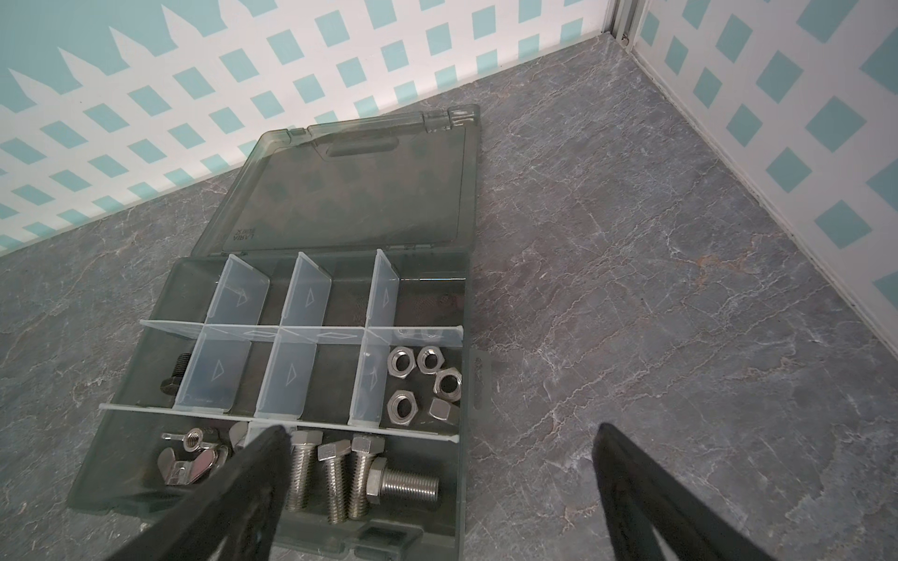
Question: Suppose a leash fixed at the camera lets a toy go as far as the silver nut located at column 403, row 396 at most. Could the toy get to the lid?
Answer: no

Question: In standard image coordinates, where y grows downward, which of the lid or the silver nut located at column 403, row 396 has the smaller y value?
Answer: the lid

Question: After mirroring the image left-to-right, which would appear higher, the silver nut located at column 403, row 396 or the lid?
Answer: the lid

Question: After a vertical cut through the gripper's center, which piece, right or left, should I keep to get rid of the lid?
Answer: right

